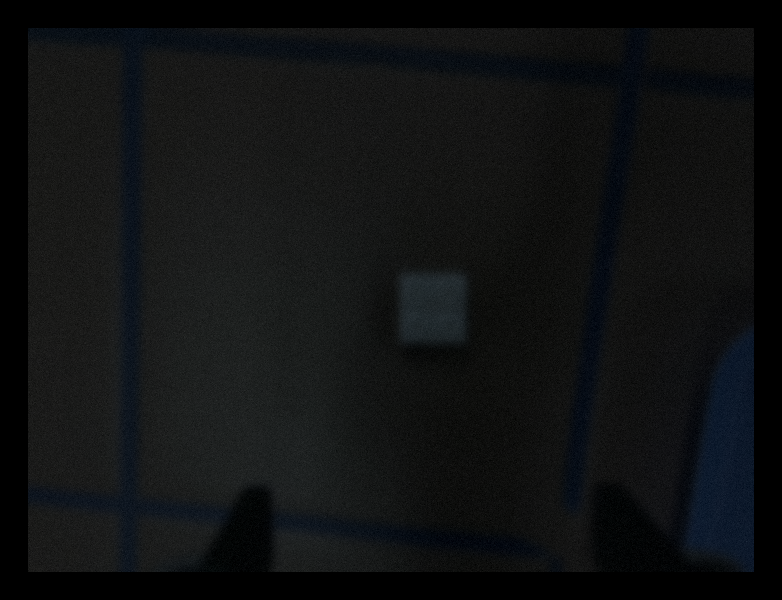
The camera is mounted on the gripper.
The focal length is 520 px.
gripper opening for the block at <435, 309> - 3.3 centimetres
